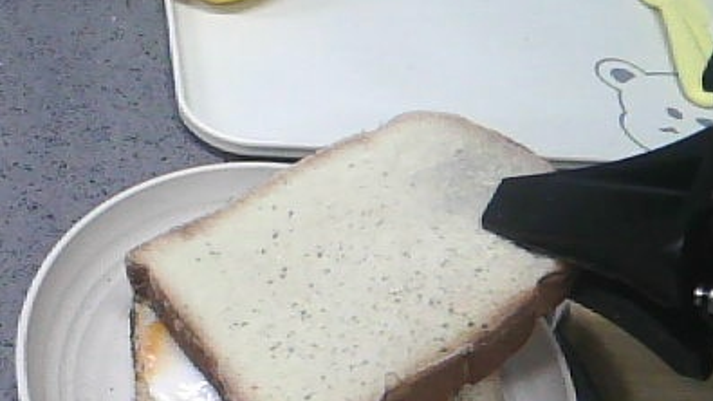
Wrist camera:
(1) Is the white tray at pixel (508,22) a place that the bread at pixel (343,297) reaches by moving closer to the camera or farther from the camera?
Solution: Farther
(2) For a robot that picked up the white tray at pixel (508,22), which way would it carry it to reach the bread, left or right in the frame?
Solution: Left
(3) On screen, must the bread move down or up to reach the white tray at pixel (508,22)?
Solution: Up
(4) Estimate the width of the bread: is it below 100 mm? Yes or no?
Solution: No
